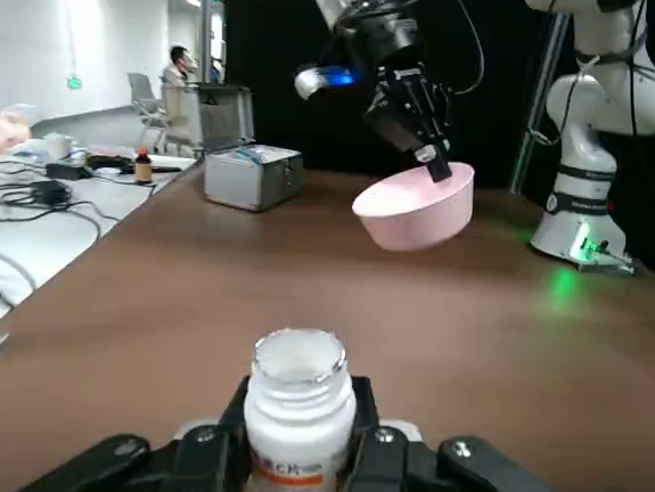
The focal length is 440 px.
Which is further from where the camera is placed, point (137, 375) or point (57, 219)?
point (57, 219)

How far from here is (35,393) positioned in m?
0.45

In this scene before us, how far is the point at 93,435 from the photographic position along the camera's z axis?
0.40 m

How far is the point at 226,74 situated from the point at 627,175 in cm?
119.9

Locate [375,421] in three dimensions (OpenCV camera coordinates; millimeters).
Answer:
(13, 46, 115)

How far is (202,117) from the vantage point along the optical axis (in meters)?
1.09

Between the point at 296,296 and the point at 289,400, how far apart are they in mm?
582

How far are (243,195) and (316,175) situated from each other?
493 millimetres

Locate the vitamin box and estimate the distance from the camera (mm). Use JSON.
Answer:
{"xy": [300, 415], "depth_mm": 117}

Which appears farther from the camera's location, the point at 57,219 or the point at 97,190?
the point at 97,190

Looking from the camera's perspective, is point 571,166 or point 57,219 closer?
point 57,219

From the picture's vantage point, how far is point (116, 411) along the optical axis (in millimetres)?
434

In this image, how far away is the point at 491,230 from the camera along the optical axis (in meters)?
1.15

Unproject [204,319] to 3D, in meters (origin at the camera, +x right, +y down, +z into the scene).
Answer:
(-0.169, 0.101, 0.608)

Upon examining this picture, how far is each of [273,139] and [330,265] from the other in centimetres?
87.3

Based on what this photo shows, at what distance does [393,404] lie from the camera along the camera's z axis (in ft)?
1.60

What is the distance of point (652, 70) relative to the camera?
0.82 m

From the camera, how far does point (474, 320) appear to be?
68.6 centimetres
